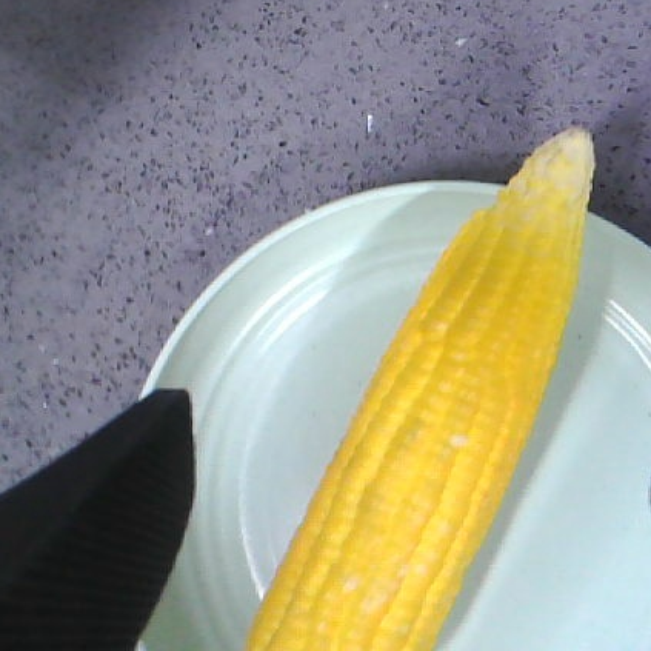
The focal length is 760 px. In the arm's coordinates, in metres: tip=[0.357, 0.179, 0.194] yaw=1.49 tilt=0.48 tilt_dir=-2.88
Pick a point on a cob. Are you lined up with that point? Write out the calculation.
Cob: pixel (405, 504)
Going straight down, the gripper lands at: (472, 396)
Offset right in the image: about -0.017 m
Offset up in the image: about -0.027 m
Image right, in the arm's axes = (cos(yaw), sin(yaw)) = (cos(1.49), sin(1.49)) = (0.081, 0.997)
Image up, in the arm's axes = (-sin(yaw), cos(yaw)) = (-0.997, 0.081)
Move = offset right * image right + offset up * image up = -0.017 * (0.081, 0.997) + (-0.027) * (-0.997, 0.081) = (0.026, -0.019) m
Target = tip + move = (0.357, 0.179) + (0.026, -0.019) = (0.383, 0.160) m
Length of the move = sqrt(0.026^2 + (-0.019)^2) = 0.032 m
Lined up (within 0.02 m)? 0.032 >= 0.02, so no
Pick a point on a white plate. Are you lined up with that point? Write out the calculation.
White plate: pixel (274, 351)
Going straight down, the gripper lands at: (472, 396)
Offset right in the image: about -0.070 m
Offset up in the image: about 0.007 m
Image right, in the arm's axes = (cos(yaw), sin(yaw)) = (cos(1.49), sin(1.49)) = (0.081, 0.997)
Image up, in the arm's axes = (-sin(yaw), cos(yaw)) = (-0.997, 0.081)
Move = offset right * image right + offset up * image up = -0.070 * (0.081, 0.997) + 0.007 * (-0.997, 0.081) = (-0.013, -0.069) m
Target = tip + move = (0.357, 0.179) + (-0.013, -0.069) = (0.344, 0.110) m
Length of the move = sqrt((-0.013)^2 + (-0.069)^2) = 0.070 m
Lined up (within 0.02 m)? 0.070 >= 0.02, so no
